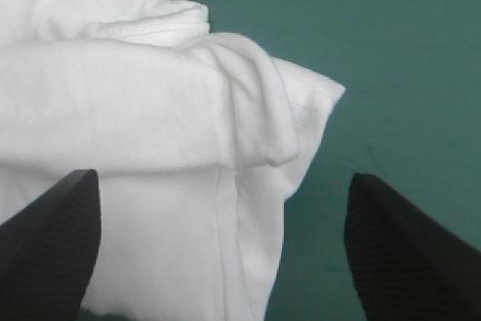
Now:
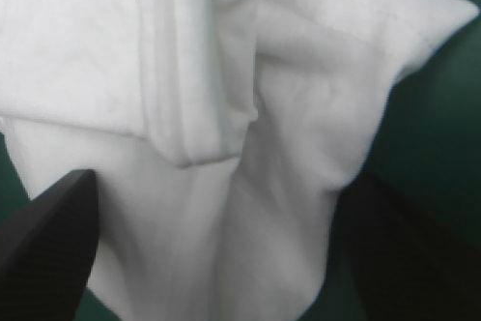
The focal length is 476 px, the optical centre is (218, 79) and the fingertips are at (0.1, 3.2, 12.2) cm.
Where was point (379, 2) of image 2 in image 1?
[308, 85]
